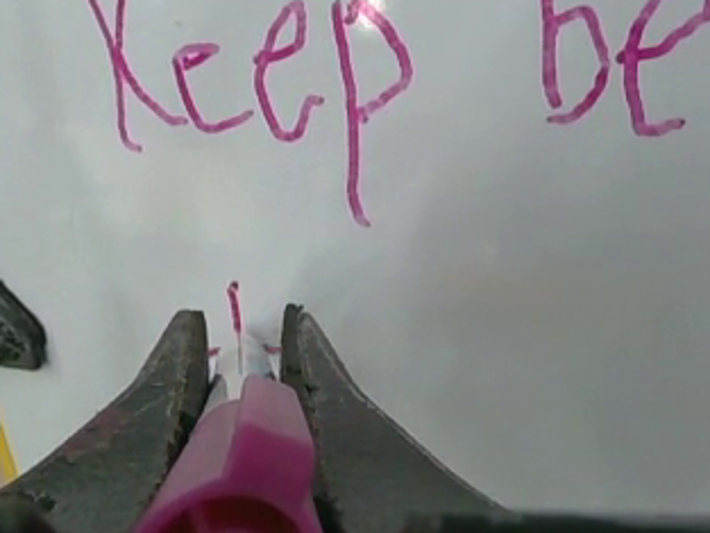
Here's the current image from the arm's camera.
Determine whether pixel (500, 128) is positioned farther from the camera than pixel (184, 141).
no

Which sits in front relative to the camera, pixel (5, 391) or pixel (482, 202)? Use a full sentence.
Of pixel (5, 391) and pixel (482, 202), the shallower in depth is pixel (482, 202).

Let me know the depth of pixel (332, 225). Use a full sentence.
Measured from the camera, pixel (332, 225) is 194mm away.

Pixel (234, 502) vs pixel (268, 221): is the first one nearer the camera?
yes

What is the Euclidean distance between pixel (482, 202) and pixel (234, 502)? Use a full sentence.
The straight-line distance between pixel (482, 202) and pixel (234, 502) is 118mm.

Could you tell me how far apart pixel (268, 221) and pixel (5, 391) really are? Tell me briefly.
Straight-line distance, pixel (268, 221) to pixel (5, 391): 121mm.

